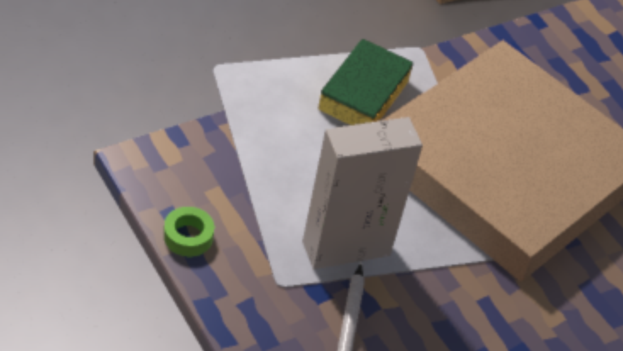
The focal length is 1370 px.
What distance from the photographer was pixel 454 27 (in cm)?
270.8

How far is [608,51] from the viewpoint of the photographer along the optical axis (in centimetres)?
174.6

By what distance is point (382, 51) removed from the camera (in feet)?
5.380

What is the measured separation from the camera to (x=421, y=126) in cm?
154.9

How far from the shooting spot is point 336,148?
1.326 metres

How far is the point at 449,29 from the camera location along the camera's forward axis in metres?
2.702

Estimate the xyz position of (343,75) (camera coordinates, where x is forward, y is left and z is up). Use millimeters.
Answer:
(1605, -38, 116)

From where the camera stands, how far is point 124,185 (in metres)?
1.497

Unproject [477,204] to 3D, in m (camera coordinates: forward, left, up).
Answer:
(1.483, -0.180, -0.031)

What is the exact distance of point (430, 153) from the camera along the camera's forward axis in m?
1.524

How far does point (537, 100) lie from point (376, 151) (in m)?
0.342

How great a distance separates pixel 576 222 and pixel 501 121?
0.157 metres

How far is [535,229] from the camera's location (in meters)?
1.470

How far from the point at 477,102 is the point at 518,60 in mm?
95

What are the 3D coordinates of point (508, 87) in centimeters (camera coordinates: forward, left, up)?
(161.0, -23.0, 10.2)
